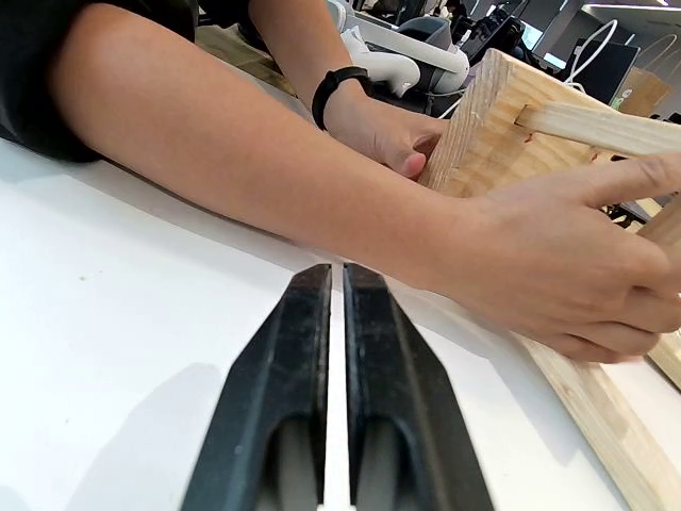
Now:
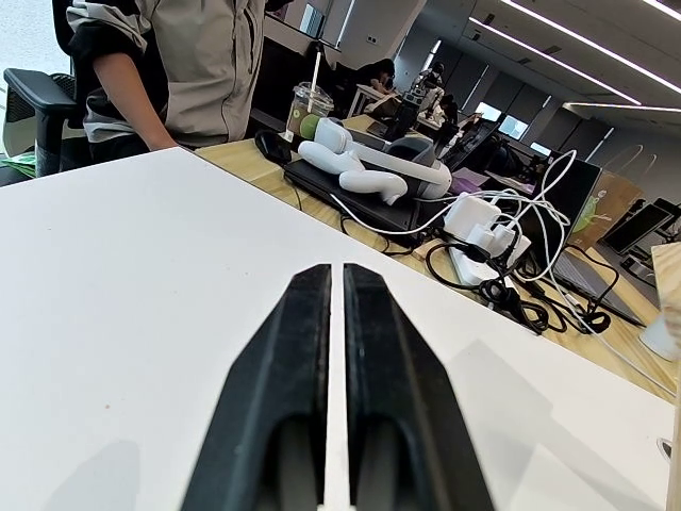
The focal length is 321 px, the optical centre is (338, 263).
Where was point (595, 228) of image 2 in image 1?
hidden
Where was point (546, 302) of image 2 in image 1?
hidden
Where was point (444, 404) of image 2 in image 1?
on the gripper
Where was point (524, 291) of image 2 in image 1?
hidden
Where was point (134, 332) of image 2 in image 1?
[112, 200]
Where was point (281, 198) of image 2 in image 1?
[274, 85]
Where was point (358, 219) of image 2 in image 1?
hidden
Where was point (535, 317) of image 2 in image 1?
hidden
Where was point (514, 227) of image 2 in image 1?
hidden
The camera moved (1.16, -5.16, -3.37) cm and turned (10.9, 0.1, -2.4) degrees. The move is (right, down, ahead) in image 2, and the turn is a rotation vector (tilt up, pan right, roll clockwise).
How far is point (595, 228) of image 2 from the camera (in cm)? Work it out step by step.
In image 1: hidden, so can't triangulate
Depth by eye: about 114.7 cm
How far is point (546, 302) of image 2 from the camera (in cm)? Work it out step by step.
In image 1: hidden, so can't triangulate
Depth by eye: about 60.3 cm
